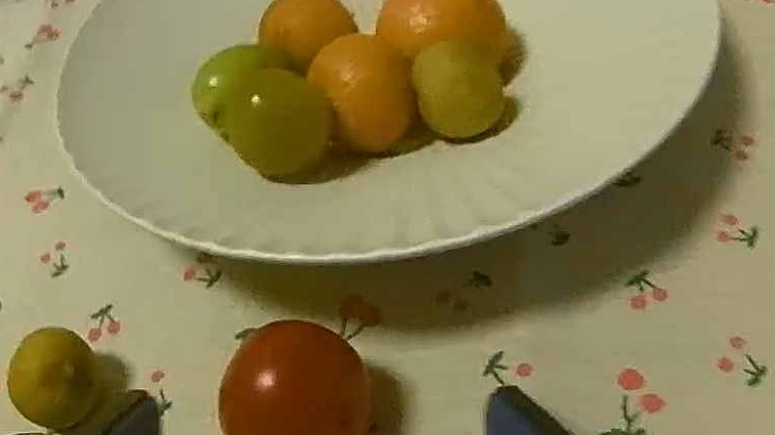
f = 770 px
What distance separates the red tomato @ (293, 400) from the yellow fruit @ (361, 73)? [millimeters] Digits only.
98

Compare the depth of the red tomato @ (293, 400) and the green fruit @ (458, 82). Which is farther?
green fruit

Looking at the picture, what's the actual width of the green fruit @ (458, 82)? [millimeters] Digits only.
25

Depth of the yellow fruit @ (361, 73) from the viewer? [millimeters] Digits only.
213

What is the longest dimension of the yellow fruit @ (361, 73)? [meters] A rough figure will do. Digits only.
0.04

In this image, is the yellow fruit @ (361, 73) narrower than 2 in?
yes

